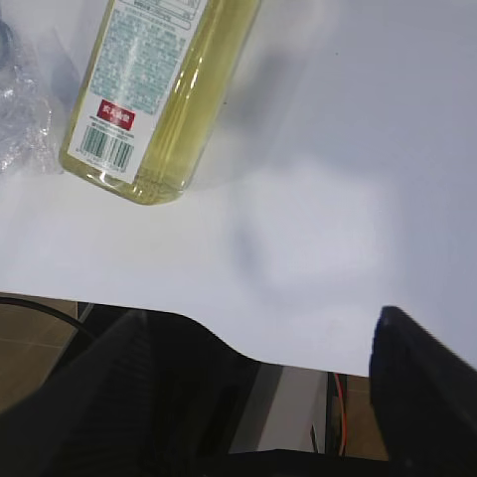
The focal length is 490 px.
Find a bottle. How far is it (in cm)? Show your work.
Position in the image: (165, 55)
Edge pixels: (91, 61), (218, 109)
Apparent size = √((218 − 91)² + (109 − 61)²) = 136 px
True size ≈ 6.9 cm
Depth = focal length × true size / apparent size = 490 × 6.9 / 136 = 24.9 cm
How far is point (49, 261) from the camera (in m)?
0.325
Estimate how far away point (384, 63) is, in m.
0.269
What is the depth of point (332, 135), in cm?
28.0
